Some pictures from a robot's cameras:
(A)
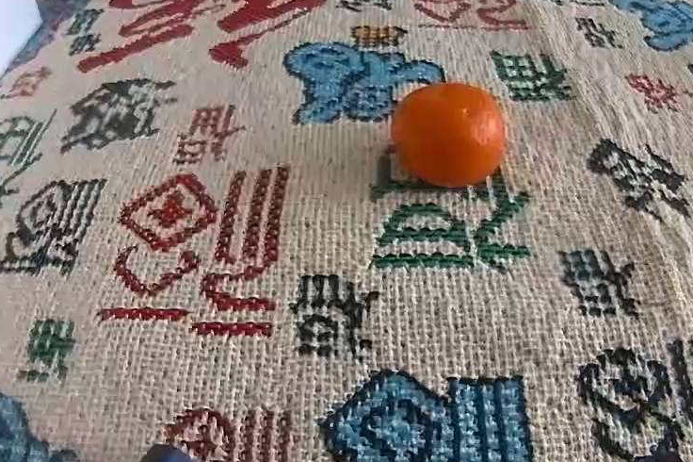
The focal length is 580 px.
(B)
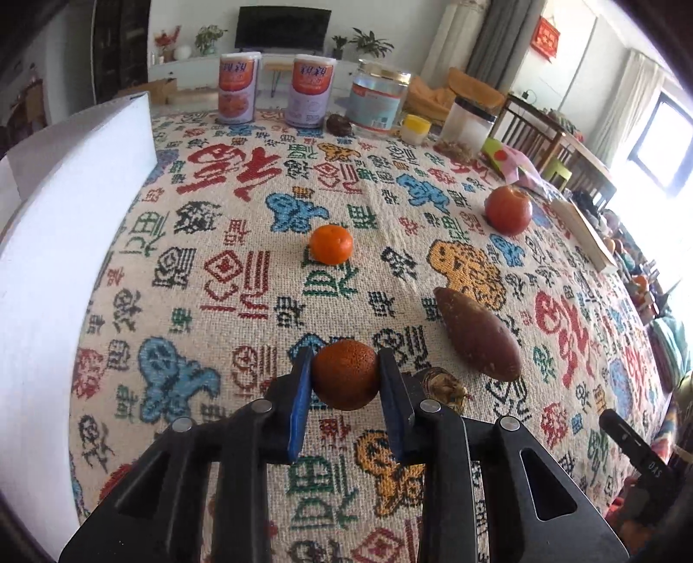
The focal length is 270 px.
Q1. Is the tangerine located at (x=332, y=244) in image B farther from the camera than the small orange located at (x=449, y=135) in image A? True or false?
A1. True

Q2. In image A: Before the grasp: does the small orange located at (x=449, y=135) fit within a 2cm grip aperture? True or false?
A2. False

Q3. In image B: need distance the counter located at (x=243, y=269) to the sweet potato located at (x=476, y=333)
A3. Approximately 17.7cm

